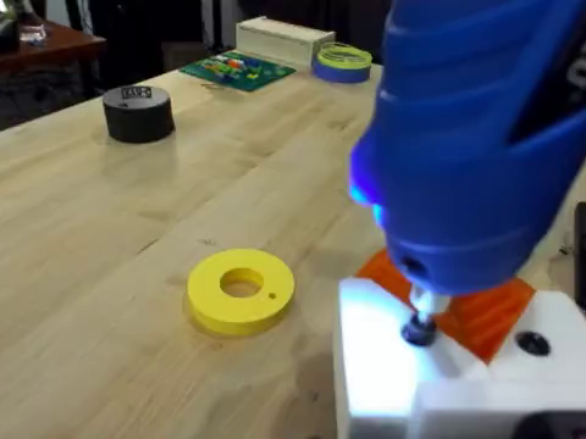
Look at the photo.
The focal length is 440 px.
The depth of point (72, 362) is 32.0 cm.
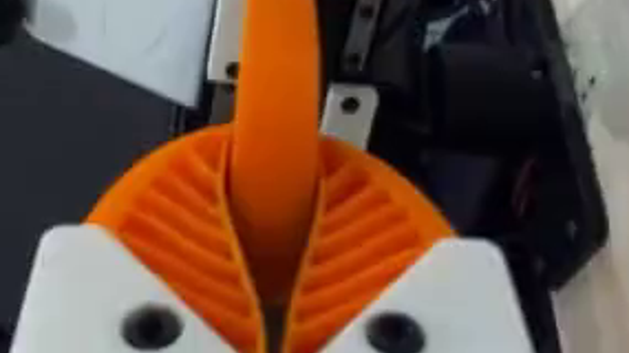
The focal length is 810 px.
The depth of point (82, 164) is 240.8 cm.
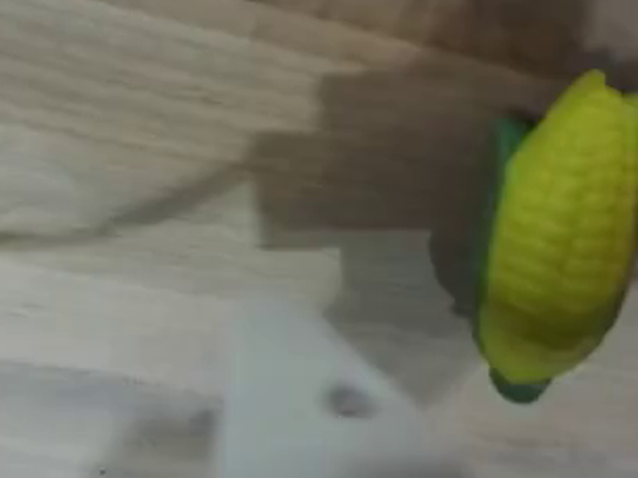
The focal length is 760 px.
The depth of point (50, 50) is 15.7 cm.
